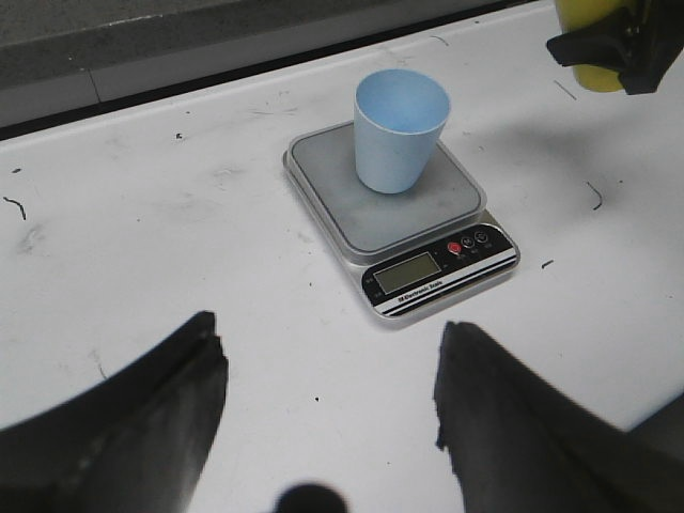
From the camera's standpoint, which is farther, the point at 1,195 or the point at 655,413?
the point at 1,195

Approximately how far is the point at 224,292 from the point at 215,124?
20.3cm

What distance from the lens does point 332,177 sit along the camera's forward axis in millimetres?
462

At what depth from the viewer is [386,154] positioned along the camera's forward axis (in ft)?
1.339

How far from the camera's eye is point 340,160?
1.557 feet

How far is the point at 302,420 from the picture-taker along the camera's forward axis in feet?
1.220

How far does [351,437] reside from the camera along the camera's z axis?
0.367 meters

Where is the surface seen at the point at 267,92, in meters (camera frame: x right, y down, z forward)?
(-0.083, -0.155, 0.582)

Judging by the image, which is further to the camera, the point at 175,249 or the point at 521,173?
the point at 521,173

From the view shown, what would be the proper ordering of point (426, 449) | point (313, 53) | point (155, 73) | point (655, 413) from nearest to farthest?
point (426, 449), point (655, 413), point (155, 73), point (313, 53)

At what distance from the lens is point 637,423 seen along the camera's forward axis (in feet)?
1.279

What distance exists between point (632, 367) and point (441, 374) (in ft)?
1.218

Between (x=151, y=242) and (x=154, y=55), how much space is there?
0.633ft

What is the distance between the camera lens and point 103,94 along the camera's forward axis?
21.04 inches

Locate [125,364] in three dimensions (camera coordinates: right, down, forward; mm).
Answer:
(-158, 96, 384)

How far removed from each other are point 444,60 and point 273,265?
1.186ft

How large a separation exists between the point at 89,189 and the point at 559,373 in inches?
16.98

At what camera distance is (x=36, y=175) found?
1.591 ft

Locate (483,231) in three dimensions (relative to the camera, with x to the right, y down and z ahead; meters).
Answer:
(0.124, -0.001, 0.461)

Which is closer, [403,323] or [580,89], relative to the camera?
[403,323]

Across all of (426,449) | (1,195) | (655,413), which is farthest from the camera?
(1,195)

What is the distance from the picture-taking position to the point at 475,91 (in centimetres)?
61.4

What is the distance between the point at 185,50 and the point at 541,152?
1.255ft
